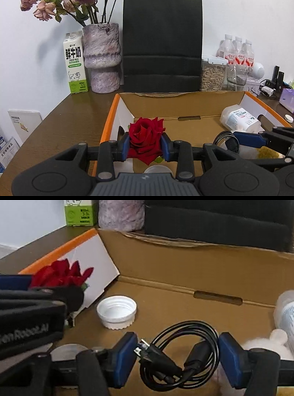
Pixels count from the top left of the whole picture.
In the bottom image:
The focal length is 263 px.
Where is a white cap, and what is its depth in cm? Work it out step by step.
Pixel: (117, 311)
Endpoints: (97, 316), (137, 309)
Size in pixels = sqrt((137 - 97)^2 + (316 - 309)^2) = 41 px
Physical size ≈ 4.1 cm
Depth = focal length * physical size / size in pixels = 263 * 4.1 / 41 = 26.3 cm
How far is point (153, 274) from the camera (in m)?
0.330
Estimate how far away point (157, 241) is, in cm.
30.5
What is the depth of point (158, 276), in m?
0.328
